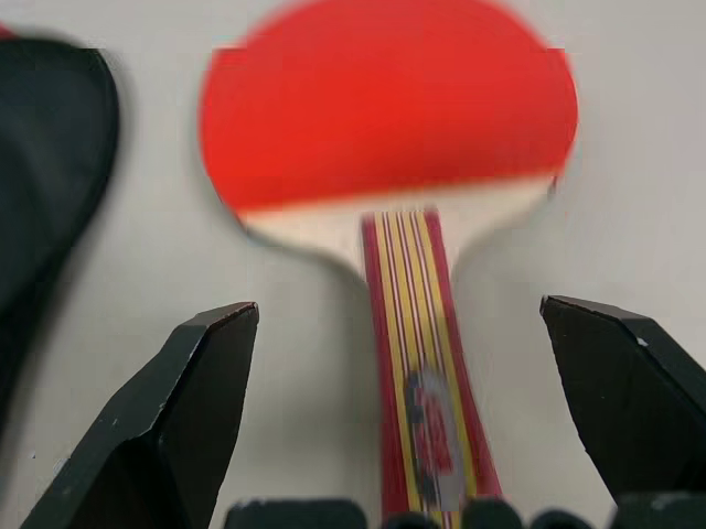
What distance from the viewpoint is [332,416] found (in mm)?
129

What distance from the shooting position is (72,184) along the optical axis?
0.172 m

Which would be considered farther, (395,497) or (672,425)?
(395,497)

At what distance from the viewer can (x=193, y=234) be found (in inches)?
6.51

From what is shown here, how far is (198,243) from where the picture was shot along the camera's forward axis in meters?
0.164

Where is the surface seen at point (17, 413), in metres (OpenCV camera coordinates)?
(-0.109, 0.049, 0.142)

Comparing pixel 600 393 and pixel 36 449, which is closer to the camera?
pixel 600 393

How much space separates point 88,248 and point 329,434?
0.116m

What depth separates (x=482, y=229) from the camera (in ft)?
0.452

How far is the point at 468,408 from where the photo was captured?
10.9cm

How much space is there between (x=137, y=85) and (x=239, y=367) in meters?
0.170

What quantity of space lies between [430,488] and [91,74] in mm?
215

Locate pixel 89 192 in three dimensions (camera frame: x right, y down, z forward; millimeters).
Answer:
(-102, -29, 172)

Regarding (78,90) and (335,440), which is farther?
(78,90)

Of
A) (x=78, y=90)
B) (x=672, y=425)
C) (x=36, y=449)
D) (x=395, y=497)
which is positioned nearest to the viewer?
(x=672, y=425)

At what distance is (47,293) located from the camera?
15.8 cm

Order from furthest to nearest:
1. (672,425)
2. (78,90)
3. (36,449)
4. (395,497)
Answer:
1. (78,90)
2. (36,449)
3. (395,497)
4. (672,425)

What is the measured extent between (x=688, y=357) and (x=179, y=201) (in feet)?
0.543

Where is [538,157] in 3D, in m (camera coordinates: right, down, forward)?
(0.064, -0.036, 0.144)

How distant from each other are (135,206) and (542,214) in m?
0.154

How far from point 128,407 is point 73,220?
5.28 inches

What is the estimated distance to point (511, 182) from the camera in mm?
142

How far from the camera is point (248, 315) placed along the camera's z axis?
98mm
